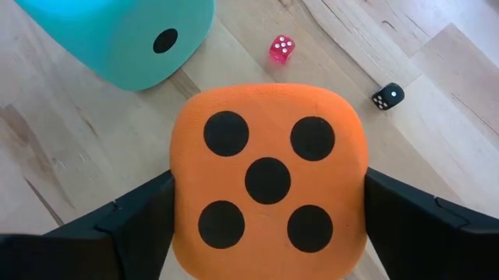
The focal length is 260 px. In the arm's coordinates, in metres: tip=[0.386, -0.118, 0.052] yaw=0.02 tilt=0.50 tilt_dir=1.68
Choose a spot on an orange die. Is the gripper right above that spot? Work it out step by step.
Orange die: pixel (267, 183)
Where the gripper would land: (272, 182)
Gap right in the image ~ -0.003 m
Gap up in the image ~ 0.000 m
Image right, in the arm's axes = (cos(yaw), sin(yaw)) = (cos(0.02), sin(0.02)) = (1.000, 0.020)
Image up, in the arm's axes = (-sin(yaw), cos(yaw)) = (-0.020, 1.000)
Move = gap right * image right + gap up * image up = -0.003 * (1.000, 0.020) + 0.000 * (-0.020, 1.000) = (-0.003, 0.000) m
Goal = tip + move = (0.386, -0.118) + (-0.003, 0.000) = (0.383, -0.118) m
Distance to move = sqrt((-0.003)**2 + 0.000**2) = 0.003 m
Lined up (within 0.02 m)? 0.003 < 0.02, so yes
